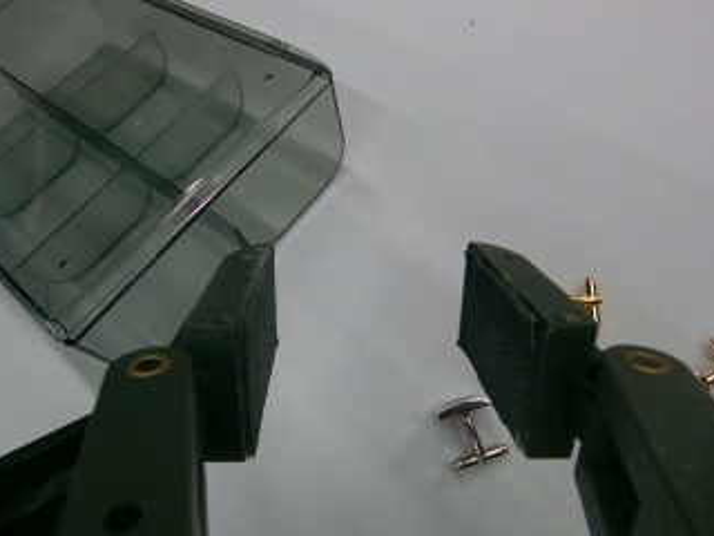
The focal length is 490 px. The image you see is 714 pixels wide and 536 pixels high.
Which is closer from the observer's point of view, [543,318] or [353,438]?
[543,318]

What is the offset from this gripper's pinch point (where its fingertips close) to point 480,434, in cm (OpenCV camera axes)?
(3.2, 4.4, 3.6)

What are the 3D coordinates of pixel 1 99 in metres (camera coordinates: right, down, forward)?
(-0.187, -0.088, 0.247)

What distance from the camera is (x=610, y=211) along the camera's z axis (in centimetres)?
17.9

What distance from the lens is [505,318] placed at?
0.09 m

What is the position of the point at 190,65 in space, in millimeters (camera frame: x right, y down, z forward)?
(-84, -102, 242)

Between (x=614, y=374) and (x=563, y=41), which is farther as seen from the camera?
(x=563, y=41)

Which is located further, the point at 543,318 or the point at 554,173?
the point at 554,173

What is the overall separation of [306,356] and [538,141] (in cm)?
12.7

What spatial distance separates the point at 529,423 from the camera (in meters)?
0.08

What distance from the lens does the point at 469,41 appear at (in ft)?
0.77

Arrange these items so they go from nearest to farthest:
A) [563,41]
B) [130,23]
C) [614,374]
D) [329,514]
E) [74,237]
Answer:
[614,374] < [329,514] < [74,237] < [563,41] < [130,23]

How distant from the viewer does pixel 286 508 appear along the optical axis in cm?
14.8

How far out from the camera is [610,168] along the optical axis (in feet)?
0.62

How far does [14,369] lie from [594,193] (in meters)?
0.23

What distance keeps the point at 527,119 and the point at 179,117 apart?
0.538 ft

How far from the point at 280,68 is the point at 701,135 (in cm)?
16.5

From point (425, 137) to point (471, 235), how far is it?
54 mm

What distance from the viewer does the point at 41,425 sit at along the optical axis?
0.567 feet

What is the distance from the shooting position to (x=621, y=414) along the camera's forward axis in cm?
6.4

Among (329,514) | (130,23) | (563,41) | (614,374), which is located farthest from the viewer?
(130,23)

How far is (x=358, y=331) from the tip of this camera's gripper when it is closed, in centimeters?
6.2

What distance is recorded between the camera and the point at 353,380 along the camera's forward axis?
0.16 m

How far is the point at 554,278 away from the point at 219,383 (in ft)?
0.43

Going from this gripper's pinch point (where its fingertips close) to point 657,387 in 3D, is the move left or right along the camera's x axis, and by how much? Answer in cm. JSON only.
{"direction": "right", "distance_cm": 3.5}

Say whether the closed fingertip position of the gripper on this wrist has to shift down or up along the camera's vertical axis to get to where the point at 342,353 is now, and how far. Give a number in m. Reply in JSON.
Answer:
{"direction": "down", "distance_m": 0.023}

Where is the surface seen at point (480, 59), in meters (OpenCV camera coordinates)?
(0.058, -0.098, 0.229)
